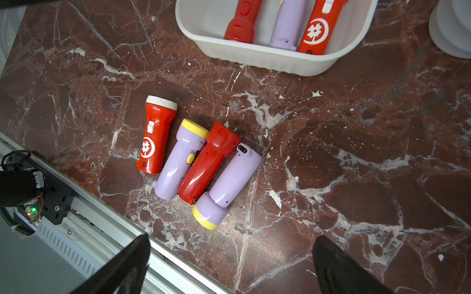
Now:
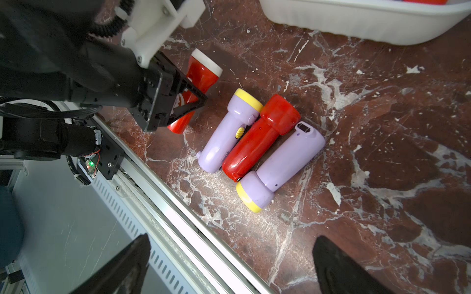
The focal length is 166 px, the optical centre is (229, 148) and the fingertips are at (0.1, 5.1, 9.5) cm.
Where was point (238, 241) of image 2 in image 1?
[203, 259]
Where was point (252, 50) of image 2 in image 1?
[194, 80]
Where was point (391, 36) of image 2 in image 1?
[296, 70]
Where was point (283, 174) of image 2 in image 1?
[231, 191]
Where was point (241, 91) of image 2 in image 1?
[186, 121]
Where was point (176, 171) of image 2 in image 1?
[134, 202]
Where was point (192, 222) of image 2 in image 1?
[156, 250]
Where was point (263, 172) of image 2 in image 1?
[214, 192]
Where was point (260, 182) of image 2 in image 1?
[212, 202]
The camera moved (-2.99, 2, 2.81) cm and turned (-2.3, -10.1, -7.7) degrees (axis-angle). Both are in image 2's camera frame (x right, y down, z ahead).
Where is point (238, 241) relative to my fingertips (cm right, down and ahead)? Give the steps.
In image 1: (203, 259)
Lens distortion: small
With the camera's turn undone = (203, 259) rotated by (2.3, 10.1, 7.7) degrees = (219, 245)
Shift in x = 219 − 238 = -19 px
Pixels from centre = 219 − 229 = -10 px
Depth = (focal length × move right − pixels from centre × move ahead) ÷ shift = (166 × (-2.99) − (-10) × 2.81) ÷ (-19) = (-496.34 − (-28.1)) ÷ (-19) = -468.24 ÷ (-19) = 24.6 cm
Right of the camera ≈ 1.3 cm
Down from the camera ≈ 13.0 cm
From the fingertips = (right, down, depth) − fingertips = (1.3, 13.0, 24.6) − (0.1, 5.1, 9.5) = (1.2, 7.9, 15.1) cm
Between the fingers? no
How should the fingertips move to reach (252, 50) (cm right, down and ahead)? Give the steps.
In image 1: (194, 80)
Lens distortion: small
With the camera's turn undone = (194, 80) rotated by (2.3, 10.1, 7.7) degrees = (233, 71)
Shift in y = 71 − 50 = 21 px
Pixels from centre = 71 − 148 = -77 px
Depth = (focal length × move down − pixels from centre × move ahead) ÷ shift = (166 × 2 − (-77) × 2.81) ÷ 21 = (332 − (-216.37)) ÷ 21 = 548.37 ÷ 21 = 26.1 cm
Right of the camera ≈ 3.5 cm
Down from the camera ≈ -14.4 cm
From the fingertips = (right, down, depth) − fingertips = (3.5, -14.4, 26.1) − (0.1, 5.1, 9.5) = (3.4, -19.5, 16.6) cm
Between the fingers? no
